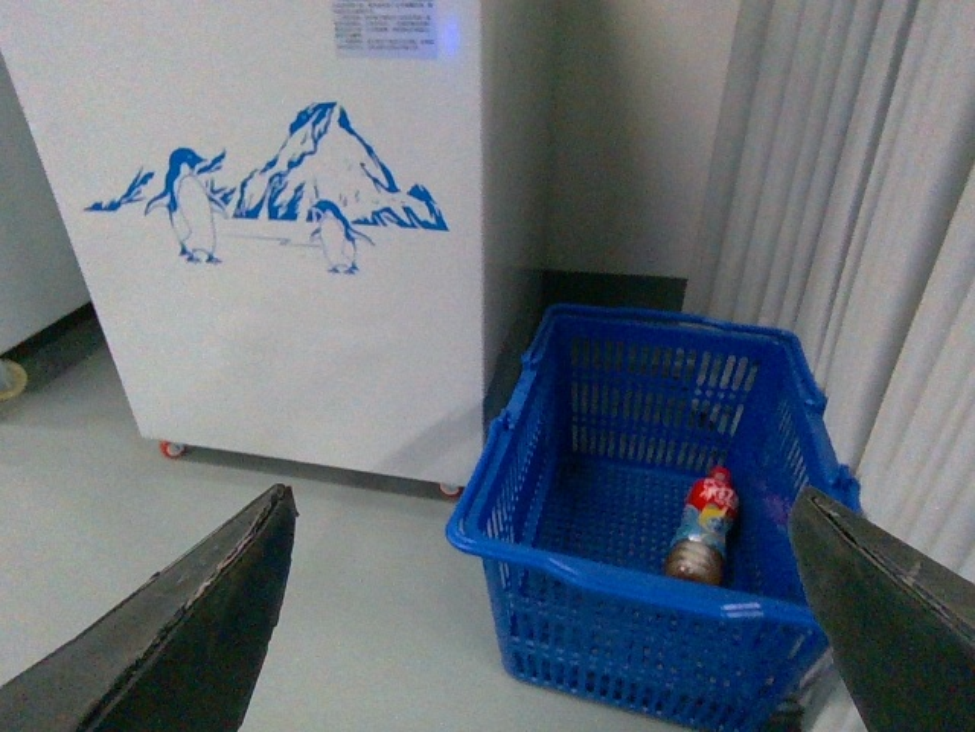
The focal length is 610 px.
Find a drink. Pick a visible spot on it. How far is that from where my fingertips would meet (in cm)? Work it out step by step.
Where the fingertips would meet: pixel (535, 509), depth ≈ 10.0 cm
Drink: pixel (703, 528), depth ≈ 71.3 cm
Ahead = object depth − fingertip depth = 71.3 − 10.0 = 61.3 cm
Right of the fingertips ≈ 24.6 cm
Down from the fingertips ≈ 16.0 cm
Total distance = √(ahead² + right² + down²) = √(61.3² + 24.6² + 16.0²) = 68.0 cm
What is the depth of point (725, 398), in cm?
81.0
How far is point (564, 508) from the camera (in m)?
0.82
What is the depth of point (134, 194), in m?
0.65
